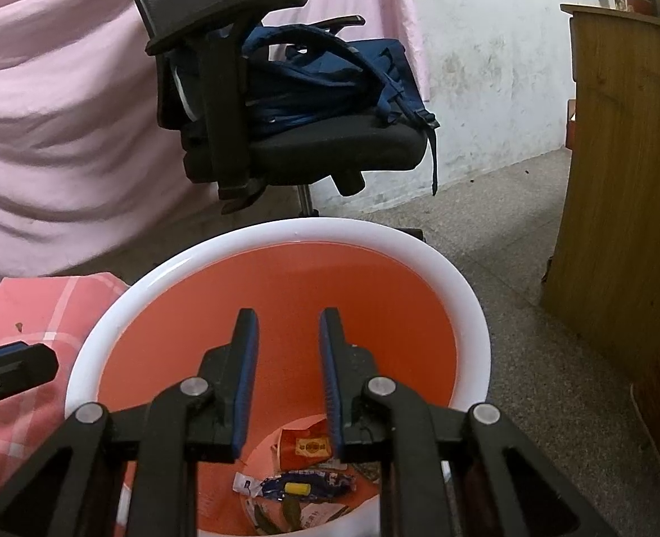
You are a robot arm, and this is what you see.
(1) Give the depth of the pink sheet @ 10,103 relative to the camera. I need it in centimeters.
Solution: 52.7
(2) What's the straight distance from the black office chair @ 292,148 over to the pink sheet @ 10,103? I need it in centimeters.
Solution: 81.8
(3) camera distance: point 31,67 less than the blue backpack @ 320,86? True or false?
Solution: false
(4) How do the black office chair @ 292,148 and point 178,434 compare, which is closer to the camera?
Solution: point 178,434
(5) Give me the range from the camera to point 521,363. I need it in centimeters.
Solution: 67.4
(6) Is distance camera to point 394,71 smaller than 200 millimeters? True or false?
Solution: false
